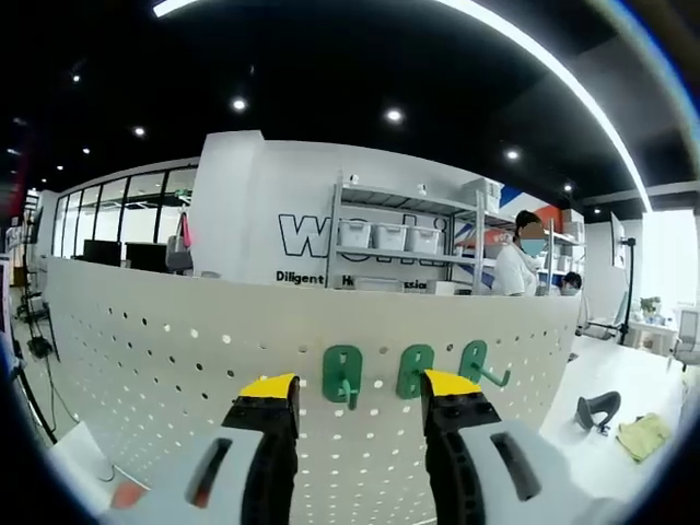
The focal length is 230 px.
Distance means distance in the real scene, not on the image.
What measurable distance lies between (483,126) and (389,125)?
1.175 meters

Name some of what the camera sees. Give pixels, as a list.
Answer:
- white pegboard [153, 361]

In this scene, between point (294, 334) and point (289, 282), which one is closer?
point (294, 334)

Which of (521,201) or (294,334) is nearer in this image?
(294,334)

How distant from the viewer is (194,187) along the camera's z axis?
2027 mm

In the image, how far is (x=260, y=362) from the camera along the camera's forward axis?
0.433 ft

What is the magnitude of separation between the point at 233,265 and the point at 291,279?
0.666 meters

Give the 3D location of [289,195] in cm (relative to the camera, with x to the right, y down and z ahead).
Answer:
(-74.6, -81.0, 242.1)

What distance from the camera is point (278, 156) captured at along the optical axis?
2370mm

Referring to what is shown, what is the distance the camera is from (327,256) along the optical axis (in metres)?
2.543

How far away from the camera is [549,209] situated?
10.266ft

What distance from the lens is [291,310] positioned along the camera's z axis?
0.439 feet

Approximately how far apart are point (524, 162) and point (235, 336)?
3830 millimetres

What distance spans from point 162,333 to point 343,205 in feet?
8.311

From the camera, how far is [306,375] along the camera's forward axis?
137mm

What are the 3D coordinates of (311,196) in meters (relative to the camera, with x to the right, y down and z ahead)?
(-0.504, -0.800, 2.475)

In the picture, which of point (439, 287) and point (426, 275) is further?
point (426, 275)

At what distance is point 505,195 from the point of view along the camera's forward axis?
2.937m
